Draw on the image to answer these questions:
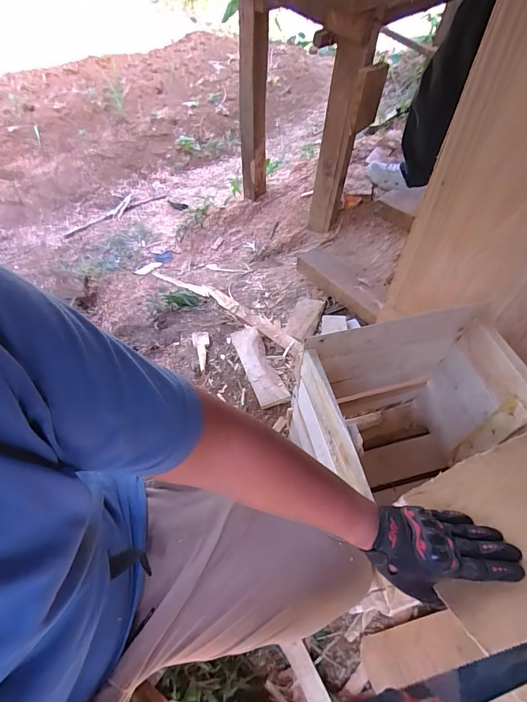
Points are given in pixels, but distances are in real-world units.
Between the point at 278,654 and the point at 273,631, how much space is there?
340 millimetres

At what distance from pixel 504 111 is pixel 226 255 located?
119.3 cm

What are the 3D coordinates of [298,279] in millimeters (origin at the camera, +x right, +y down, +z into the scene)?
(127, -258, 1374)

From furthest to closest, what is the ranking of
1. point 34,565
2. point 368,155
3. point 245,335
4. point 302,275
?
point 368,155
point 302,275
point 245,335
point 34,565

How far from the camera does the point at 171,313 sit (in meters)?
1.343

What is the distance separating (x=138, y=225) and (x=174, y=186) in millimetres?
645

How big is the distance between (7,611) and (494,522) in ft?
1.895

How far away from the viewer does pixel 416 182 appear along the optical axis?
147.9 cm

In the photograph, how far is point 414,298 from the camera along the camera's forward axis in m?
0.996

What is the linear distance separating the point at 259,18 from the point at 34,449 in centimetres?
154.0

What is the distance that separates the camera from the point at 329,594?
49.3 cm

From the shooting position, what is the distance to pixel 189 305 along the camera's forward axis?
1362 mm

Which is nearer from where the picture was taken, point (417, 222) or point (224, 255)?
point (417, 222)

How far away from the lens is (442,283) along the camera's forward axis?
3.006 feet

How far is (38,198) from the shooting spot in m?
2.246

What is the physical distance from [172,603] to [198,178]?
2750 millimetres

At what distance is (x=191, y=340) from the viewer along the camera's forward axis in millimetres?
1200

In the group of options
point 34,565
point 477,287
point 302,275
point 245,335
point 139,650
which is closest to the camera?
point 34,565

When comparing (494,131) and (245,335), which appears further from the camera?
(245,335)

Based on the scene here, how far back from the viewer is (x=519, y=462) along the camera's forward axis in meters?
0.583

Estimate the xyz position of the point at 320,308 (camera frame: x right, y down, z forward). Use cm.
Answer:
(18.6, -13.5, 122.8)

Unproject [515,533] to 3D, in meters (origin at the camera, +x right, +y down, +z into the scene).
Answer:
(0.348, 0.252, 0.503)

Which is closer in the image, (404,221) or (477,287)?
(477,287)
